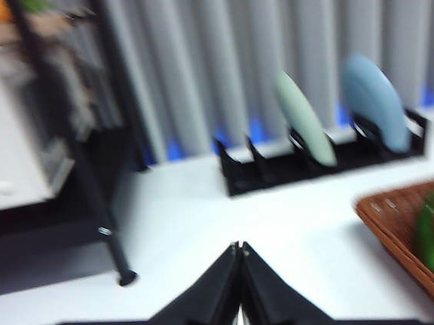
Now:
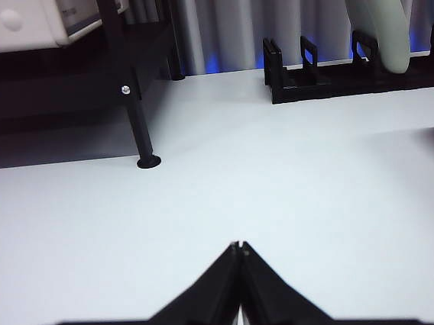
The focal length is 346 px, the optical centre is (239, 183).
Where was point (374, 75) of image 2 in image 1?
[308, 167]
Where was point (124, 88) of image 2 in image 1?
[101, 228]
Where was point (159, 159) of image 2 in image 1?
[136, 274]
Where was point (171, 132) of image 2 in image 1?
[143, 238]
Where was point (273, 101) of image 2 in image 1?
[230, 193]
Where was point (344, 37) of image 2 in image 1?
[284, 123]
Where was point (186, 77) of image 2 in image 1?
[151, 169]
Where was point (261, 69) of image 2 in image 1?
[216, 156]
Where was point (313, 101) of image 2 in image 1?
[262, 193]
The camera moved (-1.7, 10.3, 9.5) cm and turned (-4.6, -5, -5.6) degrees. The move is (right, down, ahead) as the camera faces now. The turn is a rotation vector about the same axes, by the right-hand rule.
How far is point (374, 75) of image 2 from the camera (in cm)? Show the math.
In image 1: (308, 167)
Lens distortion: small
Corrected for the turn = (308, 167) rotated by (4.6, 5, 5.6) degrees = (343, 147)
Disparity in y = 147 - 75 = 72 px
Pixels from centre = 147 - 183 = -36 px
Depth = (focal length · move down - pixels from centre · move ahead) / disparity = (346 · 10.3 - (-36) · 9.5) / 72 = (3563.8 - (-342)) / 72 = 3905.8 / 72 = 54.2 cm
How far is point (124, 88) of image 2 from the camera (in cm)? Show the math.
In image 1: (101, 228)
Lens distortion: small
Corrected for the turn = (101, 228) rotated by (4.6, 5, 5.6) degrees = (133, 187)
Disparity in y = 187 - 88 = 99 px
Pixels from centre = 187 - 183 = 4 px
Depth = (focal length · move down - pixels from centre · move ahead) / disparity = (346 · 10.3 - 4 · 9.5) / 99 = (3563.8 - 38) / 99 = 3525.8 / 99 = 35.6 cm
